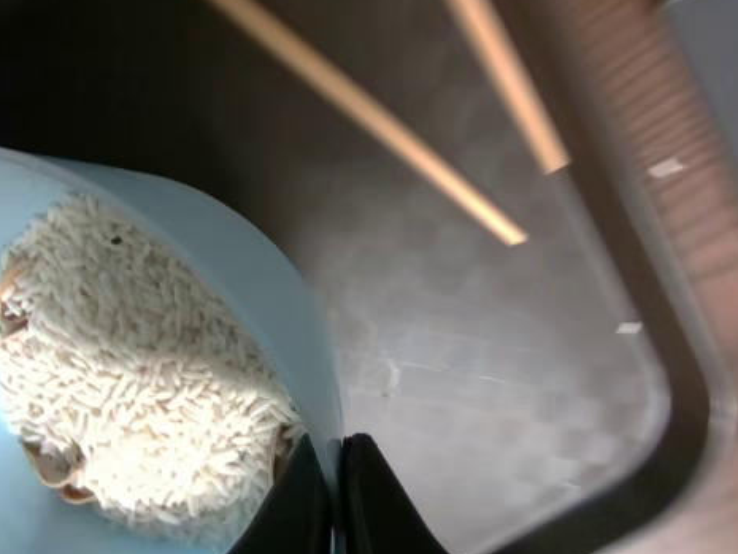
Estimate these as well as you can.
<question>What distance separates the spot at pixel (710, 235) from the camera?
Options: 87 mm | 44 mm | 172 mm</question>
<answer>172 mm</answer>
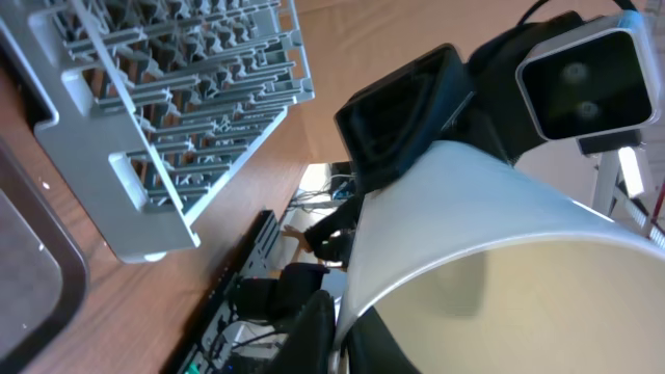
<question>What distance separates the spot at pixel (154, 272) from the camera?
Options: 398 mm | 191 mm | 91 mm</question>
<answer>398 mm</answer>
